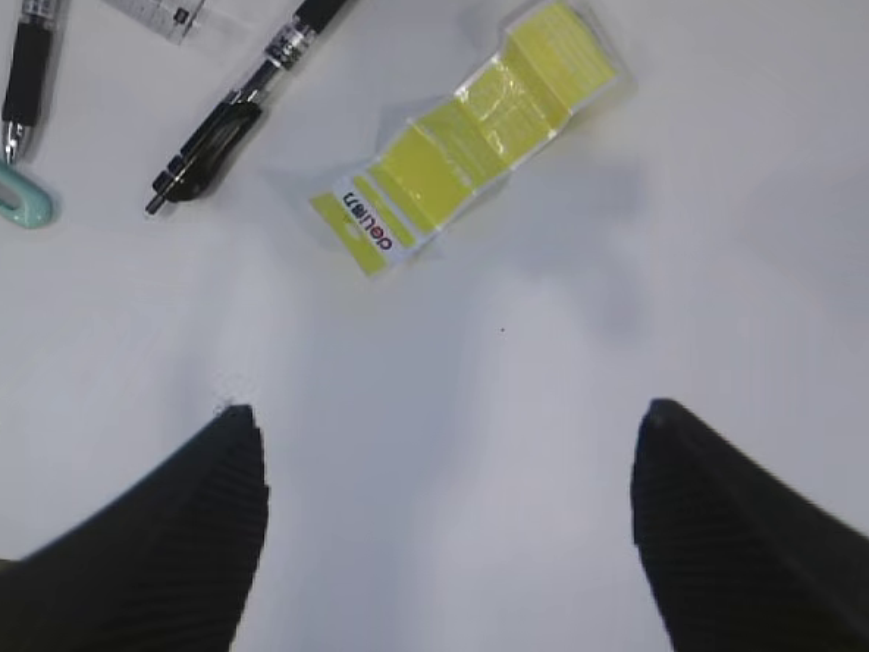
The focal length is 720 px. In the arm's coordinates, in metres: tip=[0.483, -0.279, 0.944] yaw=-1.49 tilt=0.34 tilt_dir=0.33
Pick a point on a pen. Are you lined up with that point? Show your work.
Pen: pixel (188, 175)
Going straight down, the gripper lands at: (471, 298)
Gap right in the picture ≈ -0.107 m
Gap up in the picture ≈ 0.047 m
Picture right, in the arm's axes = (cos(yaw), sin(yaw)) = (cos(-1.49), sin(-1.49)) = (0.081, -0.997)
Picture up, in the arm's axes = (-sin(yaw), cos(yaw)) = (0.997, 0.081)
Move = gap right * picture right + gap up * picture up = -0.107 * (0.081, -0.997) + 0.047 * (0.997, 0.081) = (0.038, 0.110) m
Goal = tip + move = (0.483, -0.279) + (0.038, 0.110) = (0.521, -0.169) m
Distance to move = sqrt(0.038^2 + 0.110^2) = 0.116 m
Lined up (within 0.02 m)? 0.116 >= 0.02, so no
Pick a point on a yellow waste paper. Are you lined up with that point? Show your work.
Yellow waste paper: pixel (554, 65)
Going straight down, the gripper lands at: (471, 298)
Gap right in the picture ≈ 0.029 m
Gap up in the picture ≈ 0.084 m
Picture right, in the arm's axes = (cos(yaw), sin(yaw)) = (cos(-1.49), sin(-1.49)) = (0.081, -0.997)
Picture up, in the arm's axes = (-sin(yaw), cos(yaw)) = (0.997, 0.081)
Move = gap right * picture right + gap up * picture up = 0.029 * (0.081, -0.997) + 0.084 * (0.997, 0.081) = (0.086, -0.022) m
Goal = tip + move = (0.483, -0.279) + (0.086, -0.022) = (0.569, -0.301) m
Distance to move = sqrt(0.086^2 + (-0.022)^2) = 0.089 m
Lined up (within 0.02 m)? 0.089 >= 0.02, so no
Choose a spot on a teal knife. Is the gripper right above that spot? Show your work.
Teal knife: pixel (5, 190)
Going straight down, the gripper lands at: (471, 298)
Gap right in the picture ≈ -0.180 m
Gap up in the picture ≈ 0.041 m
Picture right, in the arm's axes = (cos(yaw), sin(yaw)) = (cos(-1.49), sin(-1.49)) = (0.081, -0.997)
Picture up, in the arm's axes = (-sin(yaw), cos(yaw)) = (0.997, 0.081)
Move = gap right * picture right + gap up * picture up = -0.180 * (0.081, -0.997) + 0.041 * (0.997, 0.081) = (0.026, 0.183) m
Goal = tip + move = (0.483, -0.279) + (0.026, 0.183) = (0.509, -0.096) m
Distance to move = sqrt(0.026^2 + 0.183^2) = 0.185 m
Lined up (within 0.02 m)? 0.185 >= 0.02, so no
